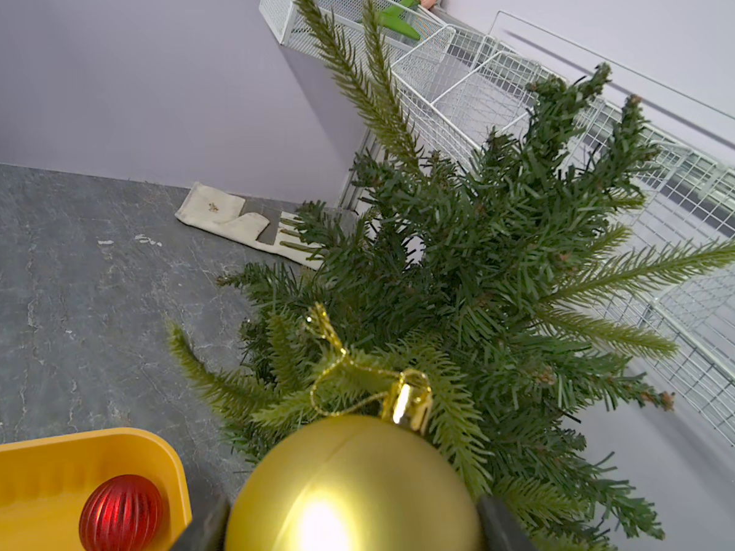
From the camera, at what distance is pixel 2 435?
0.34 metres

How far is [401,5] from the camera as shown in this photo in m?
0.71

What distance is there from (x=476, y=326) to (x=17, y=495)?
1.213 ft

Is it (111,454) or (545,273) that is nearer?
(545,273)

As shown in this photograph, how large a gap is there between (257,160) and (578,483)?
74.3 cm

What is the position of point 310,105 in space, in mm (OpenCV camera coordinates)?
(-110, -302, 798)

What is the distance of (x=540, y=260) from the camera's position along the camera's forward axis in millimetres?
191

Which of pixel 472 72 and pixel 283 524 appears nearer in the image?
pixel 283 524

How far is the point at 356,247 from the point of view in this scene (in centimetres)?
21.3

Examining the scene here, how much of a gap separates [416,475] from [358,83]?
190 mm

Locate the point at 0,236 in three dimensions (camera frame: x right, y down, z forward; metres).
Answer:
(-0.458, -0.045, 0.492)

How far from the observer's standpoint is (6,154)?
24.45 inches

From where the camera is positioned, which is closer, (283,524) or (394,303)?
(283,524)

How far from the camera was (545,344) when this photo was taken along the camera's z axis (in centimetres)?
21.1

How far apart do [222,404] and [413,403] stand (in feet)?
0.47

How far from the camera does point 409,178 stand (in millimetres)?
183

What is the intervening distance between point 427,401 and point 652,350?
0.632 ft

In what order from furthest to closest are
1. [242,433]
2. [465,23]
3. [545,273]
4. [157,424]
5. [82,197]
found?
[465,23] > [82,197] > [157,424] > [242,433] > [545,273]

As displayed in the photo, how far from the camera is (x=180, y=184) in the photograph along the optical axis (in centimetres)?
76.6

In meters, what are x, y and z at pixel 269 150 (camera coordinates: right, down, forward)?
(-0.193, -0.226, 0.808)

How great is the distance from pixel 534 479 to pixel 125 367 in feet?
1.36

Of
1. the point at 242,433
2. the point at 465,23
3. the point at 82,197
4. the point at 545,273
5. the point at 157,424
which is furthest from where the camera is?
the point at 465,23

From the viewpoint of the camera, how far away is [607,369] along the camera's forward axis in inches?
7.78
